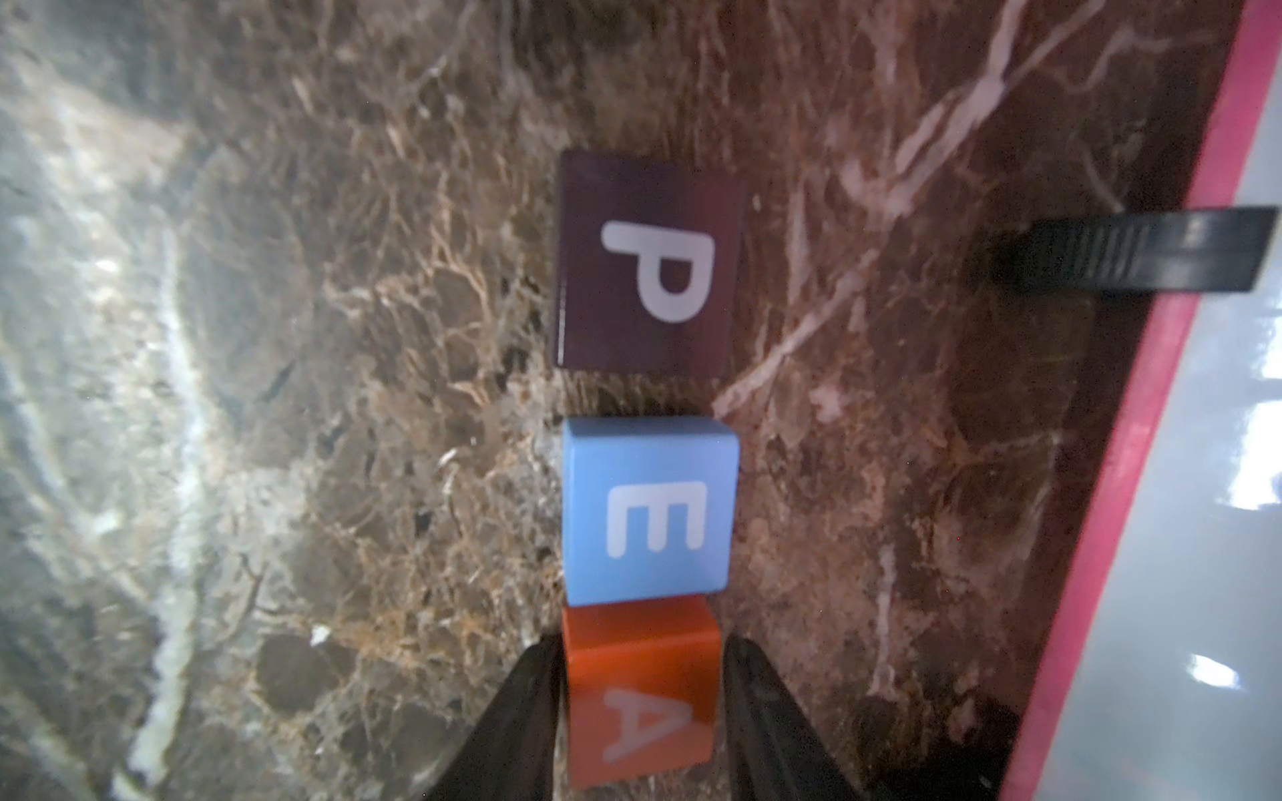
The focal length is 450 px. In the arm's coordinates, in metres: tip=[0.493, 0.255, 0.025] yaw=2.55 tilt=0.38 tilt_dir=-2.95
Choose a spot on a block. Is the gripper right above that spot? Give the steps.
Block: pixel (652, 471)
Spot straight below the gripper: (637, 666)
Gap right in the picture ≈ -0.001 m
Gap up in the picture ≈ 0.044 m
Picture right, in the arm's axes = (cos(yaw), sin(yaw)) = (cos(2.55), sin(2.55)) = (-0.830, 0.558)
Picture up, in the arm's axes = (-sin(yaw), cos(yaw)) = (-0.558, -0.830)
Move = gap right × picture right + gap up × picture up = -0.001 × (-0.830, 0.558) + 0.044 × (-0.558, -0.830) = (-0.024, -0.037) m
New position = tip + move = (0.493, 0.255) + (-0.024, -0.037) = (0.469, 0.218) m
Length of the move = √((-0.024)² + (-0.037)²) = 0.044 m
Lined up (within 0.02 m)? 0.044 ≥ 0.02, so no
